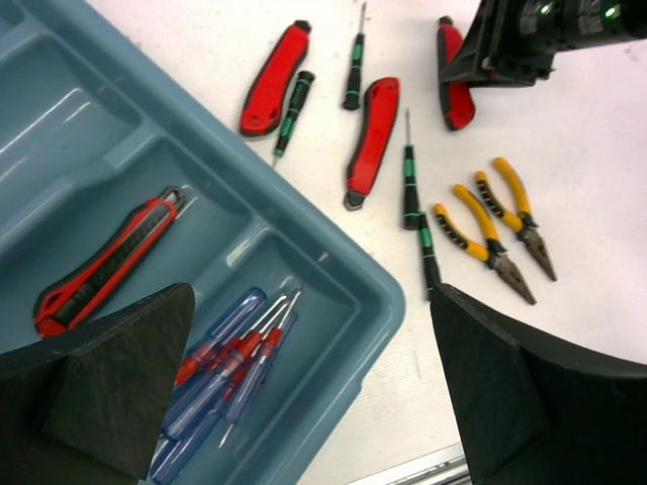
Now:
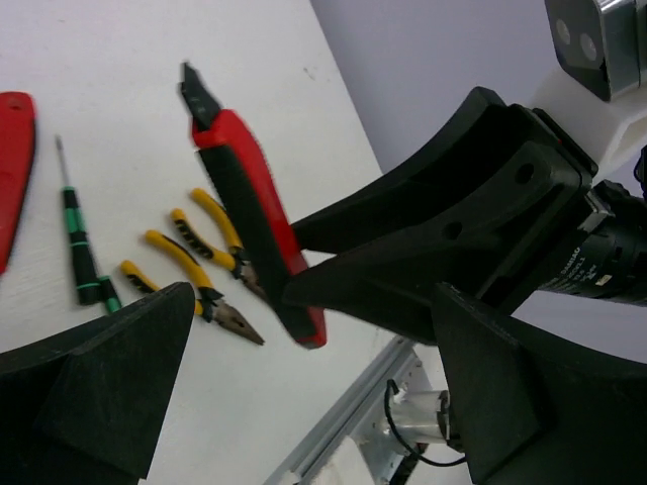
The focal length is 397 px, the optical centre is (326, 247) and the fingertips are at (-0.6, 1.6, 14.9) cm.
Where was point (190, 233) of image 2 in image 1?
[488, 193]
